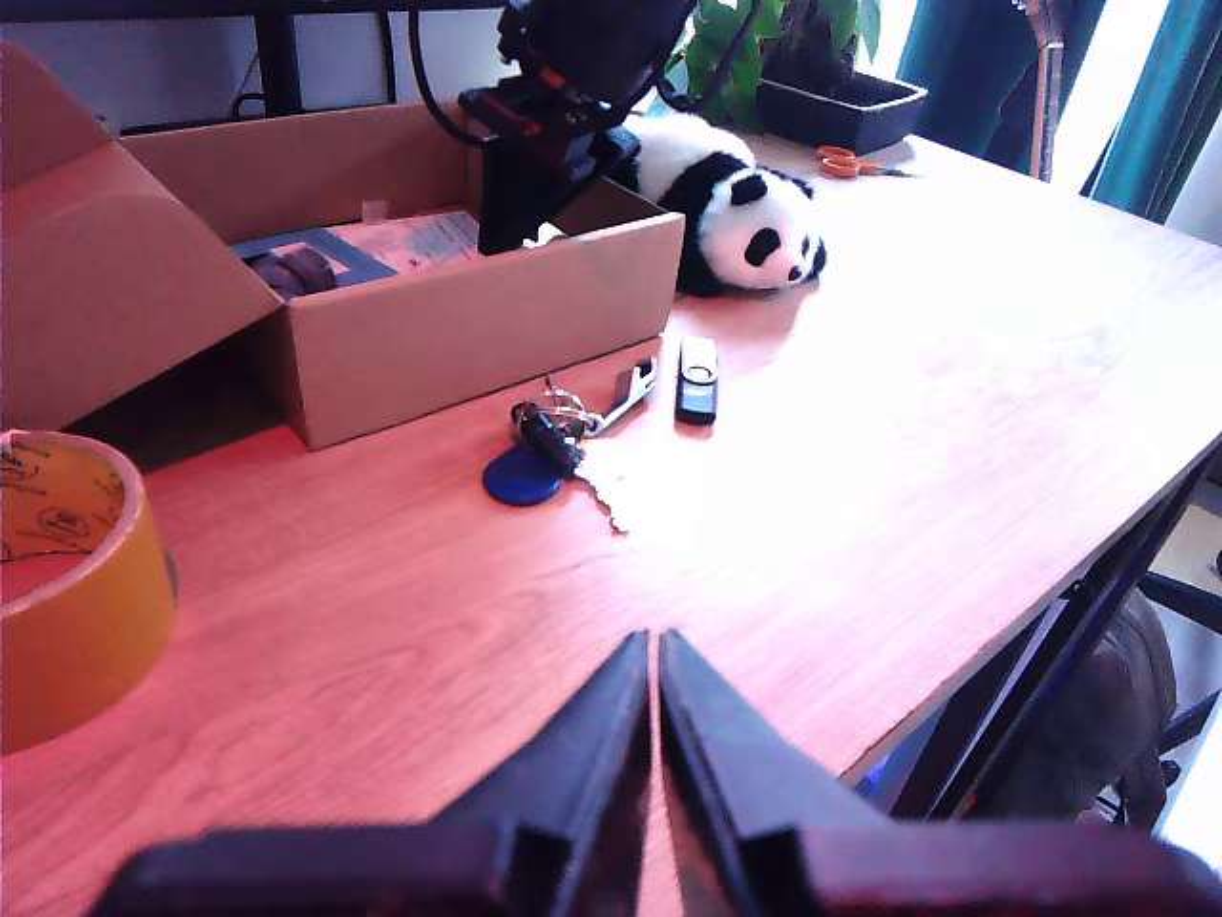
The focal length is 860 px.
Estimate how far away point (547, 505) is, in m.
0.35
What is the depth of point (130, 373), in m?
0.30
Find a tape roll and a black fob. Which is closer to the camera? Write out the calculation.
Tape roll: at (67, 575), depth ≈ 22.9 cm
Black fob: at (697, 379), depth ≈ 42.7 cm
Comparison: 22.9 < 42.7
Answer: tape roll
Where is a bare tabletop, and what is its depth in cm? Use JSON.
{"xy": [917, 440], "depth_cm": 42.0}
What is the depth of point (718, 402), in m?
0.43
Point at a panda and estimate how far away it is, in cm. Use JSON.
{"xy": [736, 213], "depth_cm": 49.8}
